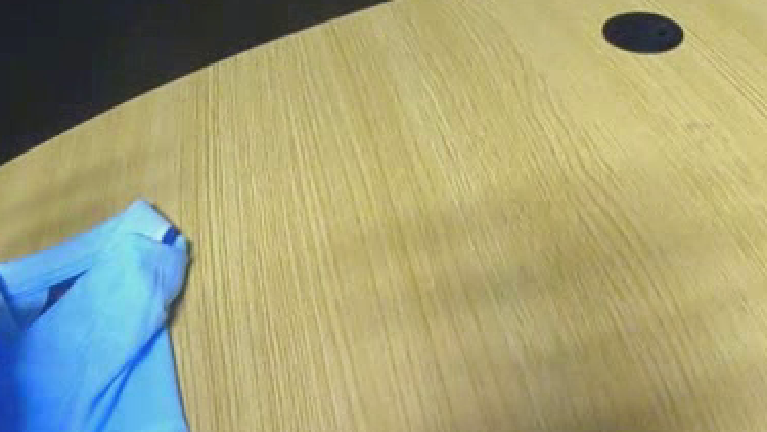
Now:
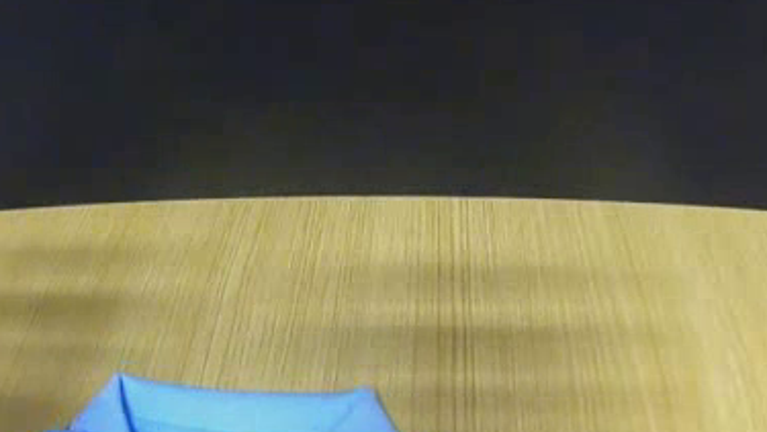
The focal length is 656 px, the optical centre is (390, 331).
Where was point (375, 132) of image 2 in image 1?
[114, 44]
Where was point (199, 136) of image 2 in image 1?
[7, 98]
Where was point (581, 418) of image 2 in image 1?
[300, 166]
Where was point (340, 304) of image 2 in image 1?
[132, 166]
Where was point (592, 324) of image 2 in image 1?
[308, 105]
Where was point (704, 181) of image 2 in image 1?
out of view
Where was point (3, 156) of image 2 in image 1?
out of view
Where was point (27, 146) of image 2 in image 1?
out of view
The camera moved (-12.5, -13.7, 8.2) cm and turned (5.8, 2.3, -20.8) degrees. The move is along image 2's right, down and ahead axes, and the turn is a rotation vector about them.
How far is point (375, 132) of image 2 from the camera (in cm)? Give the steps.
In image 1: (114, 44)
Lens distortion: too large to triangulate
Depth ≈ 36.8 cm
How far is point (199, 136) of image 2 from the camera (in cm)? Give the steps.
In image 1: (7, 98)
Lens distortion: too large to triangulate
Depth ≈ 37.2 cm
